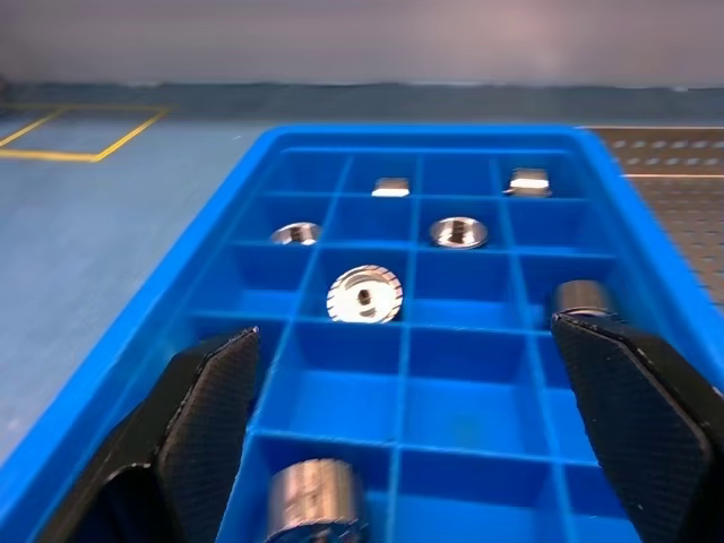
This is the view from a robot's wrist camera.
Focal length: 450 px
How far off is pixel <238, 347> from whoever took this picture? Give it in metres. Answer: 0.089 metres or so.
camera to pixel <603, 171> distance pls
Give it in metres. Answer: I'd say 0.265 metres.
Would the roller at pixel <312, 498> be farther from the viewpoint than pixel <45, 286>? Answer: No.
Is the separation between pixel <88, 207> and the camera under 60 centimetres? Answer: Yes.
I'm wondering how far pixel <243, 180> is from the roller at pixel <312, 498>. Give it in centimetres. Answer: Somewhere around 19.8 centimetres.
